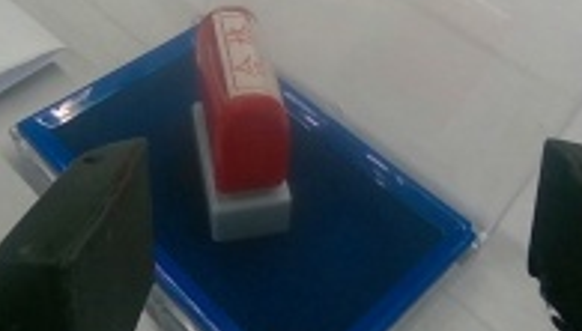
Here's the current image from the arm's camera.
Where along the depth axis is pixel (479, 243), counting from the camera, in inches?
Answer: ~8.0 inches
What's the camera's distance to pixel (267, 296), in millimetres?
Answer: ~186 millimetres
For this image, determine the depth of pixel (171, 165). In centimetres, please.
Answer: ~21.3 centimetres
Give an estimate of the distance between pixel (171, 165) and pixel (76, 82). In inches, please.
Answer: ~2.7 inches
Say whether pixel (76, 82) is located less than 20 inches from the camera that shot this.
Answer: Yes
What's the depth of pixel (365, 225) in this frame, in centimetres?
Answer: ~20.4 centimetres
